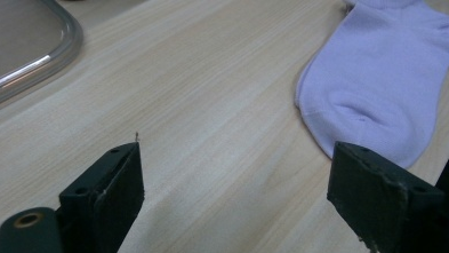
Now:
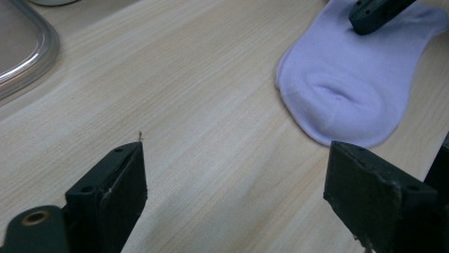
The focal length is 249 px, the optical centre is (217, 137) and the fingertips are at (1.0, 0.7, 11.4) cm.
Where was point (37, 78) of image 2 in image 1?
[62, 67]
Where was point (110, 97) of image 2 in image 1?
[132, 87]
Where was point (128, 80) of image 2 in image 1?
[149, 71]
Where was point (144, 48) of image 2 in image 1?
[164, 41]
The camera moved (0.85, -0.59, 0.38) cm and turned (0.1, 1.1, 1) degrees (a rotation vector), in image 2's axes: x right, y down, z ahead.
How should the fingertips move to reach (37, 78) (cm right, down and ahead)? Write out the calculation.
Match in image 1: (62, 67)
Lens distortion: small
With the camera's turn undone = (62, 67) rotated by (-0.1, -1.1, -1) degrees = (54, 69)
Parallax in x = 54 - 37 = 17 px
Pixels from centre = 54 - 217 = -163 px
Depth = (focal length * move right - pixels from centre * move ahead) / parallax = (249 * 0.85 - (-163) * 0.38) / 17 = (211.65 - (-61.94)) / 17 = 273.59 / 17 = 16.1 cm
Right of the camera: about -11.8 cm
Down from the camera: about -3.9 cm
Offset = (right, down, depth) - fingertips = (-11.8, -3.9, 16.1) - (1.0, 0.7, 11.4) = (-12.8, -4.6, 4.7) cm
Between the fingers? no
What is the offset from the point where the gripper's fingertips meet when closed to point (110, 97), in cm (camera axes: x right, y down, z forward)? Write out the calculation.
Match in image 1: (132, 87)
Lens distortion: small
With the camera's turn undone = (132, 87) rotated by (-0.1, -1.1, -1) degrees = (126, 89)
Parallax in x = 126 - 110 = 16 px
Pixels from centre = 126 - 217 = -91 px
Depth = (focal length * move right - pixels from centre * move ahead) / parallax = (249 * 0.85 - (-91) * 0.38) / 16 = (211.65 - (-34.58)) / 16 = 246.23 / 16 = 15.4 cm
Right of the camera = (x - centre x) * depth / focal length = (110 - 217) * 15.4 / 249 = -6.6 cm
Down from the camera = (y - centre y) * depth / focal length = (97 - 137) * 15.4 / 249 = -2.5 cm
Offset = (right, down, depth) - fingertips = (-6.6, -2.5, 15.4) - (1.0, 0.7, 11.4) = (-7.6, -3.2, 4.0) cm
Between the fingers? no
